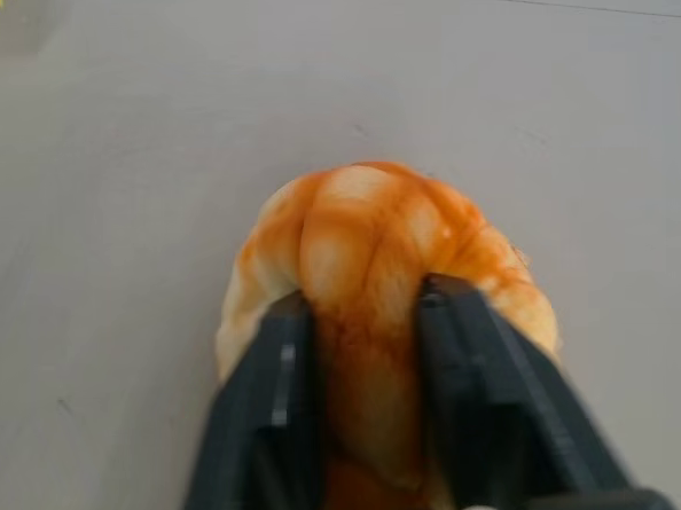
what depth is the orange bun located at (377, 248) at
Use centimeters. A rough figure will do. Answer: about 8 centimeters
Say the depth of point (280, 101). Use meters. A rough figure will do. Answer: about 0.17 meters
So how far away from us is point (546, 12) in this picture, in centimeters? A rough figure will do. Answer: about 23 centimeters
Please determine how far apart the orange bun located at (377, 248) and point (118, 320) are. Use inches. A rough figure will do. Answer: about 3 inches
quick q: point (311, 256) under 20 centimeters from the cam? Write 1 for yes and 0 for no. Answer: 1
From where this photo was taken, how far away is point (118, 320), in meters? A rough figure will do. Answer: about 0.12 meters
